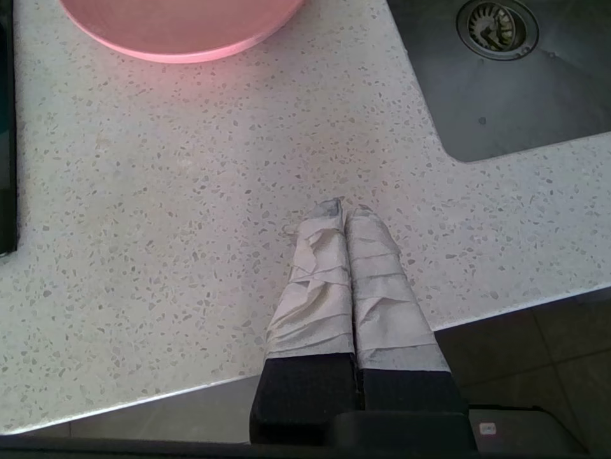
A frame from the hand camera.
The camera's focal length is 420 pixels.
<question>Please report the distance between the lens and the point at (168, 233). I need it in inches. Leave out the unit.</question>
<answer>10.5</answer>
<question>Along the viewing direction, how far away is the point at (485, 202) in inches? Leave out the unit.</question>
<answer>10.4</answer>
<question>is the point at (73, 183) closer than 5 inches to the camera
(Y/N)</question>
<answer>N</answer>
<question>Work out which of the point at (573, 274) and the sink near (560, 96) is closer to the camera.</question>
<answer>point at (573, 274)</answer>
<question>Estimate the distance from the camera to the table near (146, 255). I need it in inches. Leave out the unit.</question>
<answer>10.3</answer>
<question>What's the camera depth reading for the point at (83, 366) in inches? Leave out the unit.</question>
<answer>9.6</answer>
